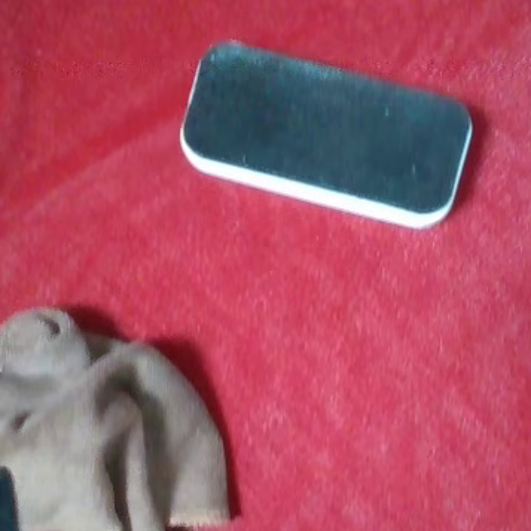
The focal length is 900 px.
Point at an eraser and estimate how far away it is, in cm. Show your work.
Location: (326, 133)
Edge pixels: (189, 100), (462, 171)
Apparent size = √((462 - 189)² + (171 - 100)²) = 282 px
Physical size ≈ 12.8 cm
Distance from the camera = focal length · physical size / apparent size = 900 · 12.8 / 282 = 40.9 cm
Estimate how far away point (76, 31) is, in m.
0.446
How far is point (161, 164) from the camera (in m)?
0.441
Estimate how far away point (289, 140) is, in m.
0.411
